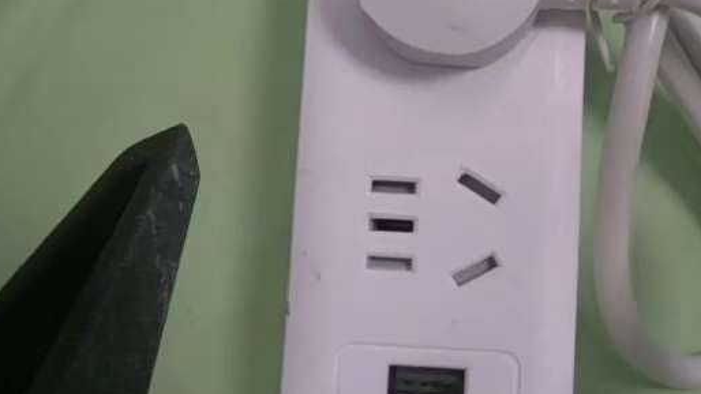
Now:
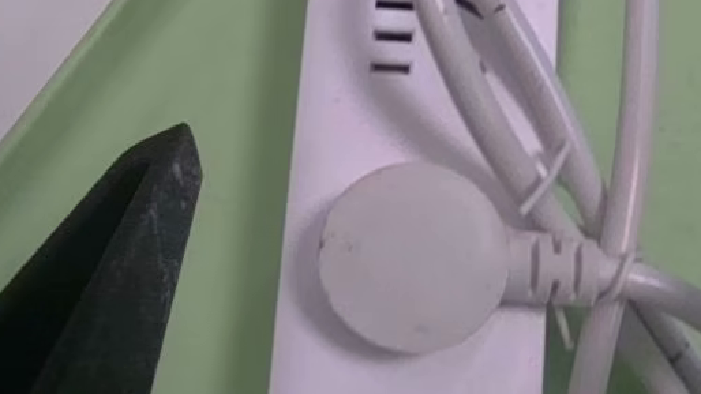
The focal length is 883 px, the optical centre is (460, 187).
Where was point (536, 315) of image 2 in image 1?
[575, 35]
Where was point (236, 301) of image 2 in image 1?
[264, 59]
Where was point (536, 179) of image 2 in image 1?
out of view
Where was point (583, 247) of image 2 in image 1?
out of view
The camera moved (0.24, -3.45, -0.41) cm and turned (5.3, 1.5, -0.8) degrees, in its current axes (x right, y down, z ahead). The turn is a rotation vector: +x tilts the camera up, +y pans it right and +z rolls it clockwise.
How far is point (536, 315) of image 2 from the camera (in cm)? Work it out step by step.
In image 1: (575, 35)
Lens distortion: small
Without the rotation = (575, 35) rotated by (-5.3, -1.5, 0.8) degrees = (552, 120)
Disparity in y = 120 − 315 = -195 px
Pixels from centre = 120 − 187 = -67 px
Depth = (focal length × move down − pixels from centre × move ahead) / disparity = (883 × (-3.45) − (-67) × (-0.41)) / (-195) = (-3046.35 − 27.47) / (-195) = -3073.82 / (-195) = 15.8 cm
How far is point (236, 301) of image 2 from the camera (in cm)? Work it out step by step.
In image 1: (264, 59)
Lens distortion: small
Without the rotation = (264, 59) rotated by (-5.3, -1.5, 0.8) degrees = (243, 138)
Disparity in y = 138 − 301 = -163 px
Pixels from centre = 138 − 187 = -49 px
Depth = (focal length × move down − pixels from centre × move ahead) / disparity = (883 × (-3.45) − (-49) × (-0.41)) / (-163) = (-3046.35 − 20.09) / (-163) = -3066.44 / (-163) = 18.8 cm
